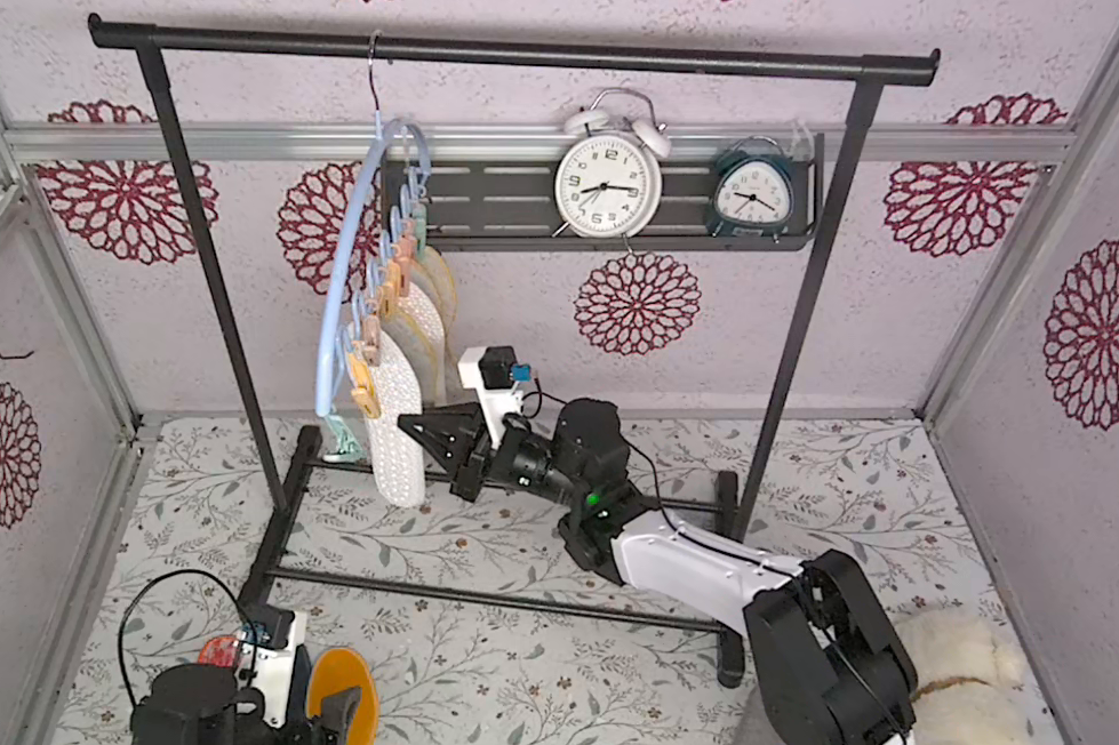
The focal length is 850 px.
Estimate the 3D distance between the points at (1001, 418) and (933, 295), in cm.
18.7
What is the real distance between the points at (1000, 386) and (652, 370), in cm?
46.2
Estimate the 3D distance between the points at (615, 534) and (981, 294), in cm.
70.4
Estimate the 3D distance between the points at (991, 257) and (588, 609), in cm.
68.3
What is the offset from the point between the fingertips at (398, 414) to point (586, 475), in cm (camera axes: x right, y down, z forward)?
17.8, 6.3, -7.7
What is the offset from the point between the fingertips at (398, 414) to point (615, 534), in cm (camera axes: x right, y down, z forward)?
20.2, 11.5, -9.0
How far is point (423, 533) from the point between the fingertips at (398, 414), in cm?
29.3
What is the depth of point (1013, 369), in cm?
110.8
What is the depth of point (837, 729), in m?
0.58
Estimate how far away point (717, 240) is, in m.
0.92
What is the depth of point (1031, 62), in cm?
90.0
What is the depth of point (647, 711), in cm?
94.7
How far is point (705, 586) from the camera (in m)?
0.67
